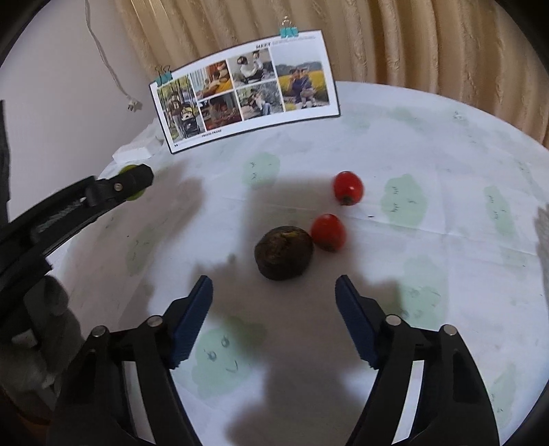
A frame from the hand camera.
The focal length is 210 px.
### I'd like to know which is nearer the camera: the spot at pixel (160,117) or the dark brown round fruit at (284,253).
dark brown round fruit at (284,253)

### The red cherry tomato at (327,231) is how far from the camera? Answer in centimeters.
14.1

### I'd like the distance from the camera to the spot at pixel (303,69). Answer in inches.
9.5

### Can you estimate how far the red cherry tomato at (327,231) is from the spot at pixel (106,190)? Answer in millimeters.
146

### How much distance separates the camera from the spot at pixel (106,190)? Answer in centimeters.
9.6

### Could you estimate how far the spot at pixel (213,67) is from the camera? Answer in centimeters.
24.7

